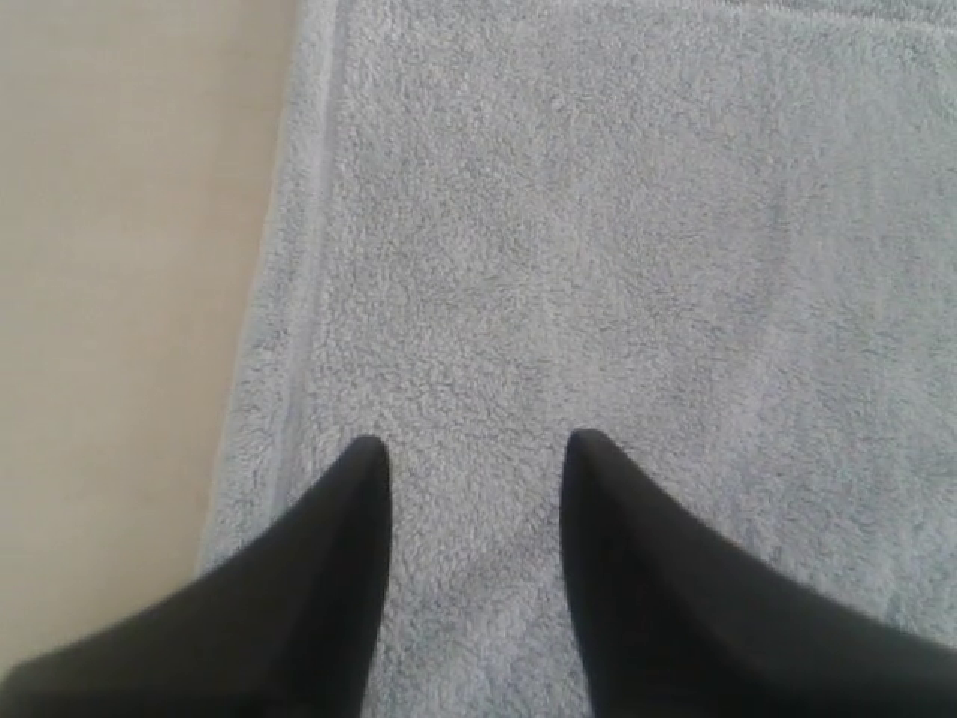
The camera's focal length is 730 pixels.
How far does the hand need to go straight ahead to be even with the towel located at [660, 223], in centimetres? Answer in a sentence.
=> For the fingertips to be even with the towel located at [660, 223], the arm must advance 15.2 cm.
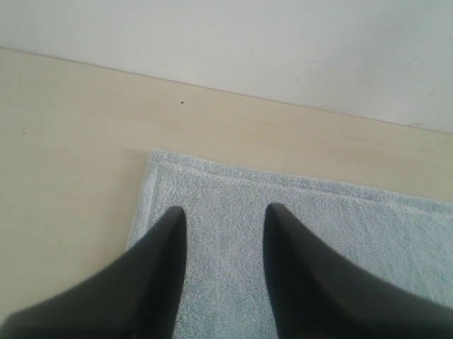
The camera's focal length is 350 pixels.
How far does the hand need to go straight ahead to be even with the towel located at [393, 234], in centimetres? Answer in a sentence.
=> For the fingertips to be even with the towel located at [393, 234], the arm must advance 26.9 cm.
